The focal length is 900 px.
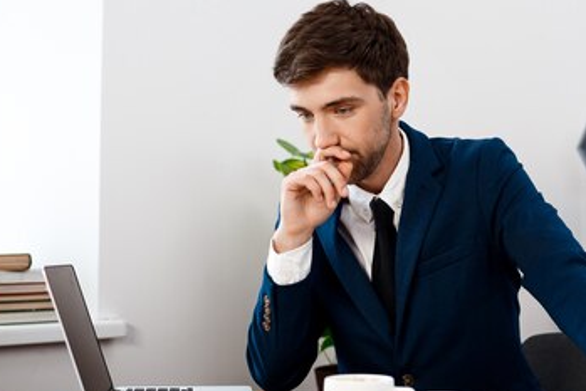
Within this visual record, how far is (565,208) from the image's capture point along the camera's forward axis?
297 centimetres

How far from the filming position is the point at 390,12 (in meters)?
3.11

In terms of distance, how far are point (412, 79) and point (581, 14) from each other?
605 mm

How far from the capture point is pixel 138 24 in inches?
92.6

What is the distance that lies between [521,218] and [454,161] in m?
0.20

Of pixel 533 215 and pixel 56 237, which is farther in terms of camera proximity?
pixel 56 237

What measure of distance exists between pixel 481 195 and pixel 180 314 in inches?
39.0

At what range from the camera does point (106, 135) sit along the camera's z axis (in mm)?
2272

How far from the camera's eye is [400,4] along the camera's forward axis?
3.12 meters

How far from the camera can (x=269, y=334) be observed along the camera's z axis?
1691 millimetres

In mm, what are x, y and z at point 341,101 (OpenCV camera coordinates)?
(92, -178, 1706)

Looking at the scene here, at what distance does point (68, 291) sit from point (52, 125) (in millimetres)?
1052

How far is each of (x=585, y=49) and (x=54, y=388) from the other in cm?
195

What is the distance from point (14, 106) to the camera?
99.4 inches

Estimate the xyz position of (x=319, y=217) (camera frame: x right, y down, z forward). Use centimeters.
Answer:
(5, 4, 163)

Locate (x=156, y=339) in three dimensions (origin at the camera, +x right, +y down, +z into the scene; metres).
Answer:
(-0.35, 0.37, 2.36)

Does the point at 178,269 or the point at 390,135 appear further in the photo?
the point at 178,269

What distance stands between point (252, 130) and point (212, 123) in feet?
0.49

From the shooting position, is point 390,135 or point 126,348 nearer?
point 390,135

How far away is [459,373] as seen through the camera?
1.72 m

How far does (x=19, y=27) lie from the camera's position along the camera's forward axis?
253 centimetres
